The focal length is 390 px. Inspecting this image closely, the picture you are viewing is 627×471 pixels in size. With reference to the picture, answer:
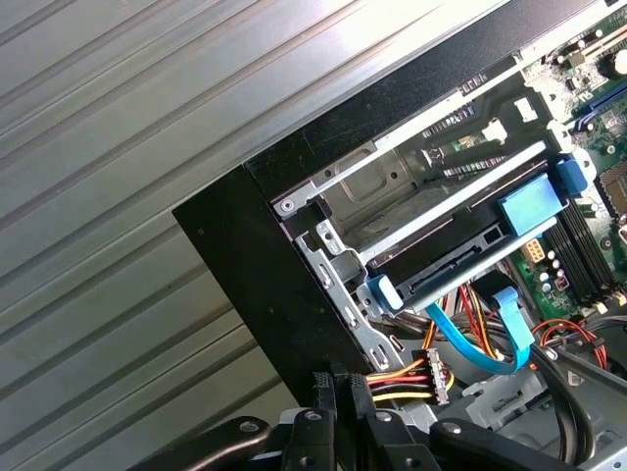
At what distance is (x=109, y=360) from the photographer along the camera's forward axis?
0.33 metres

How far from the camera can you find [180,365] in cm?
33.9

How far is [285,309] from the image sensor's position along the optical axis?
6.42 inches

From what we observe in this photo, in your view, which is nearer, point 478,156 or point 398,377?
point 398,377

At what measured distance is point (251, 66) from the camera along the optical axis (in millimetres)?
323

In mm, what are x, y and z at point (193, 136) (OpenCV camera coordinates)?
(-101, -87, 324)

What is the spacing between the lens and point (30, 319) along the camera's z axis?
32.6 cm

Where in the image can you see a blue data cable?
[472,354]

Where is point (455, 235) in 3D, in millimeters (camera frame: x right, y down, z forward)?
(69, -3, 188)

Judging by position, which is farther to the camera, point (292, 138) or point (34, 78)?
point (34, 78)

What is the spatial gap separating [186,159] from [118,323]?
6.01 inches

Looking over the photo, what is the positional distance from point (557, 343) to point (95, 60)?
452 millimetres

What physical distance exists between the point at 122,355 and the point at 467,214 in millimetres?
304

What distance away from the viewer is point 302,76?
0.33 m

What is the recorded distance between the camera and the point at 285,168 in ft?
0.52

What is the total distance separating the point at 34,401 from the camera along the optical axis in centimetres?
33.1

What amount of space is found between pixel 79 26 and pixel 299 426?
355 mm

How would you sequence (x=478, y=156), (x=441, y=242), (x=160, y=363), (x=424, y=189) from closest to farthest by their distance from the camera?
(x=441, y=242) < (x=478, y=156) < (x=424, y=189) < (x=160, y=363)
